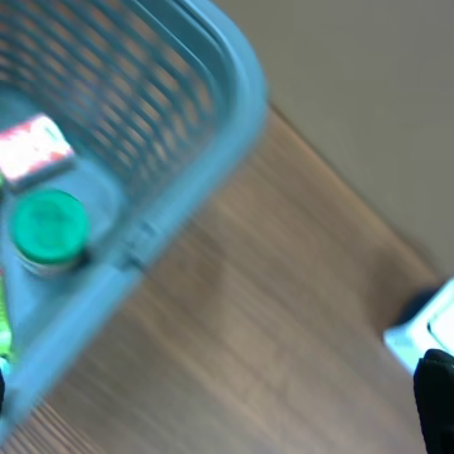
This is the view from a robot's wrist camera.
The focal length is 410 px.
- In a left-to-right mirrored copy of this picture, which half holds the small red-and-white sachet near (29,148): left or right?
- right
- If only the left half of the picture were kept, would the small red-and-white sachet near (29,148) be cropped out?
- no
